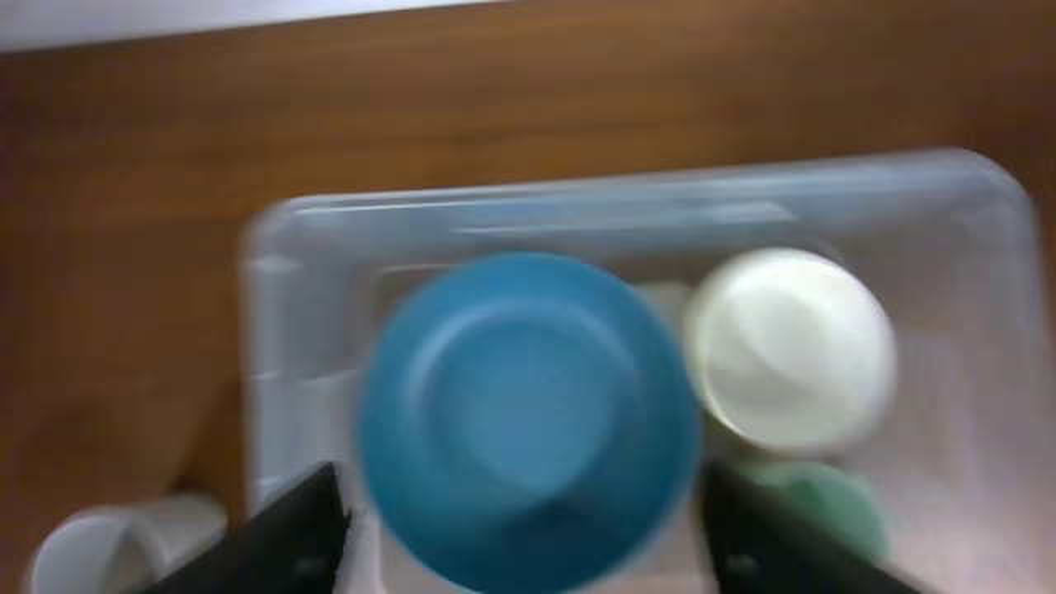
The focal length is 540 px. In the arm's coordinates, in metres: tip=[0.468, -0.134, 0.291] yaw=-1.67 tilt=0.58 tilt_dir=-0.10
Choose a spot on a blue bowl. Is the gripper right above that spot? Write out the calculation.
Blue bowl: pixel (530, 428)
Spot straight below the gripper: (526, 396)
Offset right in the image ≈ 0.003 m
Offset up in the image ≈ -0.022 m
Image right, in the arm's axes = (cos(yaw), sin(yaw)) = (cos(-1.67), sin(-1.67)) = (-0.099, -0.995)
Image up, in the arm's axes = (-sin(yaw), cos(yaw)) = (0.995, -0.099)
Move = offset right × image right + offset up × image up = 0.003 × (-0.099, -0.995) + (-0.022) × (0.995, -0.099) = (-0.022, -0.001) m
Target = tip + move = (0.468, -0.134) + (-0.022, -0.001) = (0.446, -0.135) m
Length of the move = √((-0.022)² + (-0.001)²) = 0.022 m
Lined up (within 0.02 m)? 0.022 ≥ 0.02, so no
